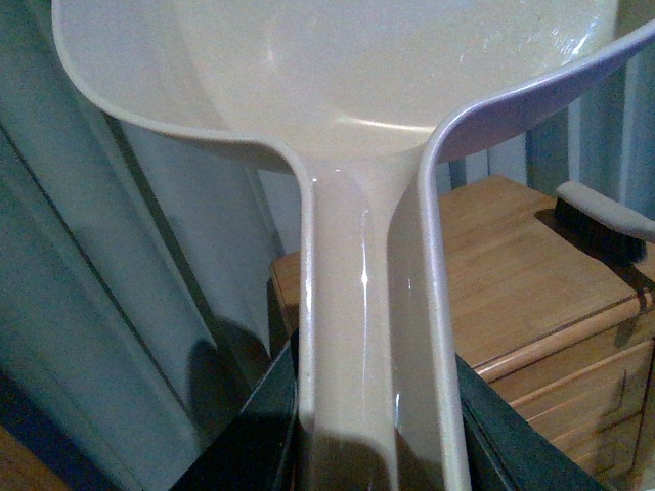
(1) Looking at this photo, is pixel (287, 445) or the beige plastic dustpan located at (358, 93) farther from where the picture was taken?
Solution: The farther one is the beige plastic dustpan located at (358, 93).
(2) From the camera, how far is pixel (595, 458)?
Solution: 0.601 m, roughly.
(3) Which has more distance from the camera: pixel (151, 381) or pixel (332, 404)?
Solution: The more distant is pixel (151, 381).
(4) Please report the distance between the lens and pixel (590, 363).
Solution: Somewhere near 0.486 m.
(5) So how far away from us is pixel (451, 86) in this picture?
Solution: Looks like 0.164 m.
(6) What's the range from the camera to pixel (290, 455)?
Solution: 0.068 m or so.
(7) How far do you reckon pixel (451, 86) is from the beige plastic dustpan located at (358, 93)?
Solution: About 0.038 m.
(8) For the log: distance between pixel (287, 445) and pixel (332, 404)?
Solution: About 0.016 m apart.
